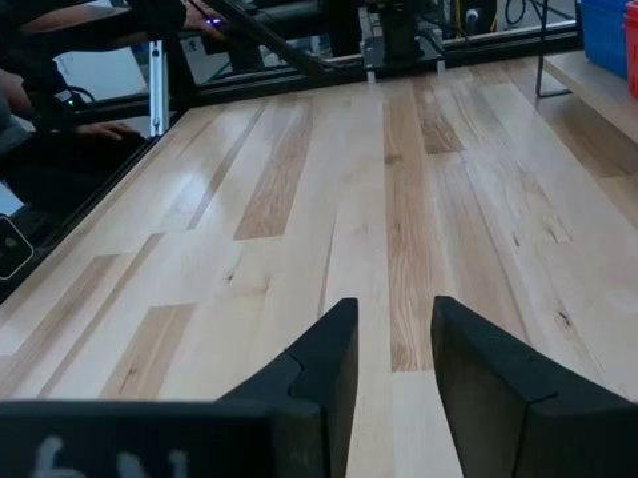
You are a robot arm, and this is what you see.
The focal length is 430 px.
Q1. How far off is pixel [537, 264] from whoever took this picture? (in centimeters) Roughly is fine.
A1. 28 cm

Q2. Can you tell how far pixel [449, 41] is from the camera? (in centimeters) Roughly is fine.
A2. 69 cm

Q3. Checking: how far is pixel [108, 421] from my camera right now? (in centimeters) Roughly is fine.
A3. 4 cm

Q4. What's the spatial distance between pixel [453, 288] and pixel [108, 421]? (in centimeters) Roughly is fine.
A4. 27 cm

